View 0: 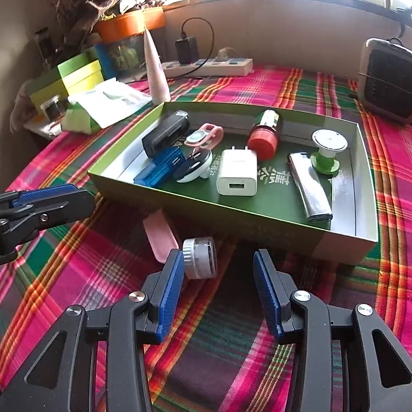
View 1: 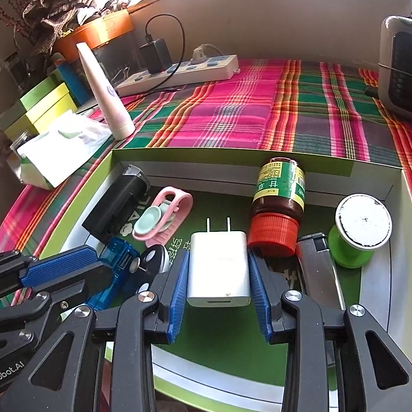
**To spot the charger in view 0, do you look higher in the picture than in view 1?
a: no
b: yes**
b

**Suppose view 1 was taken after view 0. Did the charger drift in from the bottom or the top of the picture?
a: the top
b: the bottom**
a

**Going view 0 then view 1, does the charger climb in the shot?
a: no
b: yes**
a

